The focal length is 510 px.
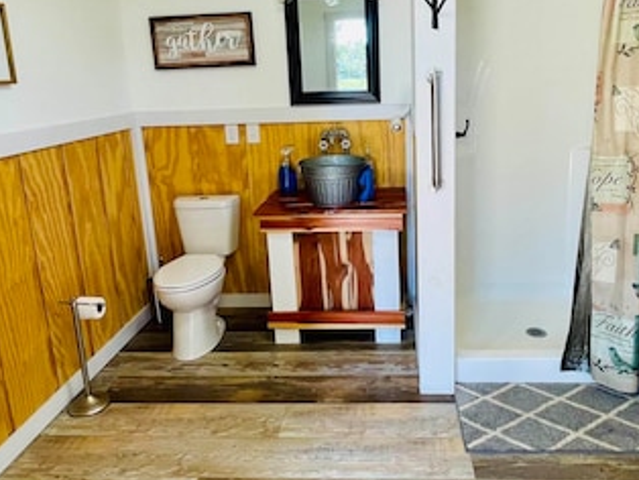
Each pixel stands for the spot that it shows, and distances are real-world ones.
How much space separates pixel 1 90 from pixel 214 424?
151cm

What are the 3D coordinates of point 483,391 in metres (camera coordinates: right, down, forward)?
(0.72, 0.64, 2.21)

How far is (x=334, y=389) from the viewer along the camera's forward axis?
230cm

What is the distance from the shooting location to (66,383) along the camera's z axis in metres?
2.35

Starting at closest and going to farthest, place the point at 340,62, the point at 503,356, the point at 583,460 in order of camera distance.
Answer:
the point at 583,460 < the point at 503,356 < the point at 340,62

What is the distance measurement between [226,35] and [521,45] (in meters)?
1.59

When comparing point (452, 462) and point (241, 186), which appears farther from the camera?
point (241, 186)

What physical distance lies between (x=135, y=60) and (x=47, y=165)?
36.8 inches

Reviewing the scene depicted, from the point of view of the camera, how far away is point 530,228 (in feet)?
9.20

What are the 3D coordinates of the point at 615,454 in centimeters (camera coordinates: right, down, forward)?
(105, 74, 178)

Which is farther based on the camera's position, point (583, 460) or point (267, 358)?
point (267, 358)

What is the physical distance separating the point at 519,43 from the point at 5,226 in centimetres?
248

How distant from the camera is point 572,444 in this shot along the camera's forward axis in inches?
72.9

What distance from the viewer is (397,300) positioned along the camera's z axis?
8.53ft

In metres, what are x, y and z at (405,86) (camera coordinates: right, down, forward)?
(0.48, -0.85, 2.65)

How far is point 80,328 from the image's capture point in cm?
231

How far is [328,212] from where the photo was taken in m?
2.48

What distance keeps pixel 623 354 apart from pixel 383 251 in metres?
1.12

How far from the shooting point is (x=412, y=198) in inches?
106

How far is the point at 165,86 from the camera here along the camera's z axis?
284 centimetres

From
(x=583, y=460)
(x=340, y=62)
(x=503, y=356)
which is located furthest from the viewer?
(x=340, y=62)

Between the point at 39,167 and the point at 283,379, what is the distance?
1368mm

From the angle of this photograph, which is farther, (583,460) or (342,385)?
(342,385)
